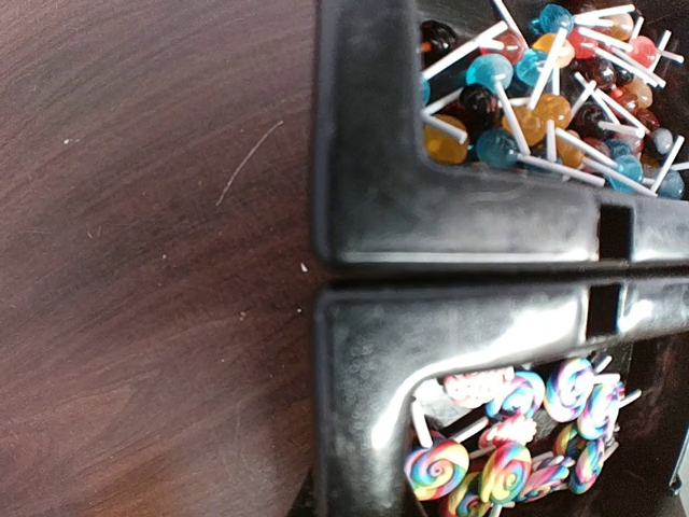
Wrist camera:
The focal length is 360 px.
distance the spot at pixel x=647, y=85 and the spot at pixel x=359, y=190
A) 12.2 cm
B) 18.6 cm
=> B
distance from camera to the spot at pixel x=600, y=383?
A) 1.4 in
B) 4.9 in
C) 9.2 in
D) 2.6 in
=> B
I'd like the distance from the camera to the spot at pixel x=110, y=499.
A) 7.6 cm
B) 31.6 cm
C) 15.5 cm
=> C
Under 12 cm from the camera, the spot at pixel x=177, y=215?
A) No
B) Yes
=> A
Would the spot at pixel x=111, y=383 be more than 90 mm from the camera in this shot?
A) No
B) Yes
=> B
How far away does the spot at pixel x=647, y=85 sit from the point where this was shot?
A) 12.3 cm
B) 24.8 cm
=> A
